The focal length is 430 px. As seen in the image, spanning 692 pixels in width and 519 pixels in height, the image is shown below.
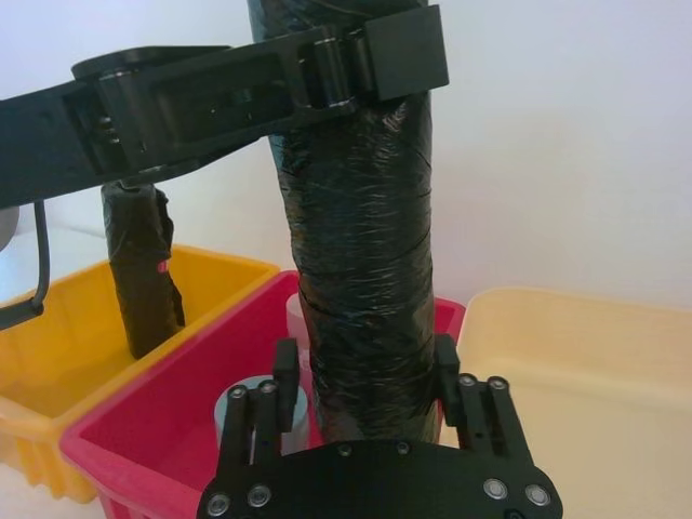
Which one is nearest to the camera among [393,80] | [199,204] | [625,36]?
[393,80]

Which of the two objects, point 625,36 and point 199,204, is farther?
point 199,204

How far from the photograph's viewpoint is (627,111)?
0.339m

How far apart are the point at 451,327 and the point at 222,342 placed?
0.580 ft

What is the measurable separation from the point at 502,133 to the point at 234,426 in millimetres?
343

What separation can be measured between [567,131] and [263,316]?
1.008 feet

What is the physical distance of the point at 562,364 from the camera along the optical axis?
37.8 centimetres

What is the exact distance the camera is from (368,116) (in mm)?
104

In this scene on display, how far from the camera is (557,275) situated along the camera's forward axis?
40.8cm

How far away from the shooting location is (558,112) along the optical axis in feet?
1.173

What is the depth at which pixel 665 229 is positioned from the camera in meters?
0.359

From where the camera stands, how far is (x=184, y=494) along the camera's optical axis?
193 mm

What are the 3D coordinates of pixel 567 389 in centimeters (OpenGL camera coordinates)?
(18.9, -11.3, -36.4)

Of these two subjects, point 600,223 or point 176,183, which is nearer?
point 600,223

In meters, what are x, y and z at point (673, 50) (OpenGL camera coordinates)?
(0.244, 0.157, -0.316)

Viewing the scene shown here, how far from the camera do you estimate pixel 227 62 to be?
95 mm

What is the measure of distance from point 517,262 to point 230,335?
27.9 centimetres

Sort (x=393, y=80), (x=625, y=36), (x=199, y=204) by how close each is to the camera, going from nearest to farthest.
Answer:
1. (x=393, y=80)
2. (x=625, y=36)
3. (x=199, y=204)

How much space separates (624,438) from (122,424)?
351 mm

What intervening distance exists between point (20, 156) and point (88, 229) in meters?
0.690

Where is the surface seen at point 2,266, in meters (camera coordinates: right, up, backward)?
(-0.471, -0.010, -0.574)

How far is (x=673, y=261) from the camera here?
14.41 inches
